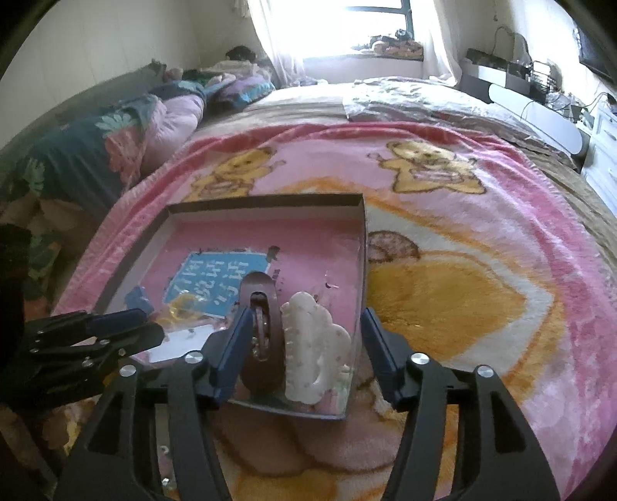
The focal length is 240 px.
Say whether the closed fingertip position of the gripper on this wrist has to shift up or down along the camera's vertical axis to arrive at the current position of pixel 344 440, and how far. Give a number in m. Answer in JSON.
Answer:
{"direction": "down", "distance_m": 0.097}

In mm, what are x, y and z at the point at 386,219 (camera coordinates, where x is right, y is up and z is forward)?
(99, 42, 276)

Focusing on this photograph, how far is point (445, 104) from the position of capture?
67.1 cm

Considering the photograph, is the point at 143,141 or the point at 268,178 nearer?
the point at 268,178

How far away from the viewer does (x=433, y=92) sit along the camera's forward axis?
87.0cm

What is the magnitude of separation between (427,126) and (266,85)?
1172mm

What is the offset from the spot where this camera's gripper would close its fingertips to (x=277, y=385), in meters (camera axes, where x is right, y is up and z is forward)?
(-0.021, -0.055, 0.015)

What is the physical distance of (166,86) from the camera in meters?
0.701

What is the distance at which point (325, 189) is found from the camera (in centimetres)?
34.1

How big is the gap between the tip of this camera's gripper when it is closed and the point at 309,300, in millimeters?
31

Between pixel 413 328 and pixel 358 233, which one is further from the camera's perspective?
pixel 358 233

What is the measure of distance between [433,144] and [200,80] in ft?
6.179

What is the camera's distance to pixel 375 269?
228 millimetres

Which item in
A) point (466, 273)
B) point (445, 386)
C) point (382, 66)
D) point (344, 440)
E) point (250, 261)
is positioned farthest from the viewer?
point (382, 66)

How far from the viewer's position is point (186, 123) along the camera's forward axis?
0.683 m

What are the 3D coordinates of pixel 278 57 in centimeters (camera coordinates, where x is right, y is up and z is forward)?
(-28.3, 198.3, 177.2)

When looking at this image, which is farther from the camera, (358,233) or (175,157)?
(175,157)

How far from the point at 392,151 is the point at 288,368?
41.0cm

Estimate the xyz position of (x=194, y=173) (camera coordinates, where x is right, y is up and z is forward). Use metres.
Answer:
(-0.258, 0.184, 0.484)

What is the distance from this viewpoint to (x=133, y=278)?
263 millimetres

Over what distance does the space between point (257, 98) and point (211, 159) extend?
0.848 meters

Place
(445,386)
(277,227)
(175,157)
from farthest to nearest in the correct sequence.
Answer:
1. (175,157)
2. (277,227)
3. (445,386)

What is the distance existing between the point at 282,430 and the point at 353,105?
848mm

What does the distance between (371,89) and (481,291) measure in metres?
1.138

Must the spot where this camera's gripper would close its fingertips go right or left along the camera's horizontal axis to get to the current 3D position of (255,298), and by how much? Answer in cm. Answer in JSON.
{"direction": "left", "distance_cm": 4.2}

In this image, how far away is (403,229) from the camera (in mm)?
260

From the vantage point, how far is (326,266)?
0.237 meters
